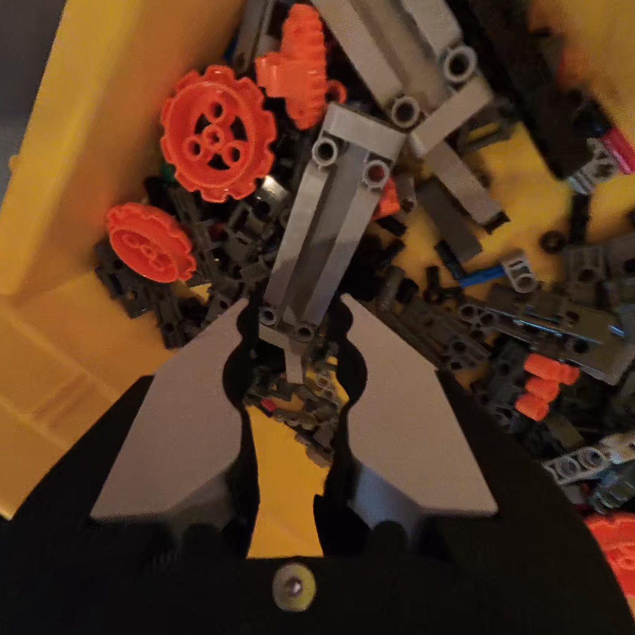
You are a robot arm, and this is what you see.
In the real scene, the spot at 60,201 and the spot at 47,411 are separated by 0.08 meters, point to point.
The picture puts the spot at 125,303 at a depth of 0.18 meters.
From the lens, the spot at 612,96 is about 0.11 meters away.
From the viewpoint of this photo, the spot at 517,299 is 0.14 meters away.
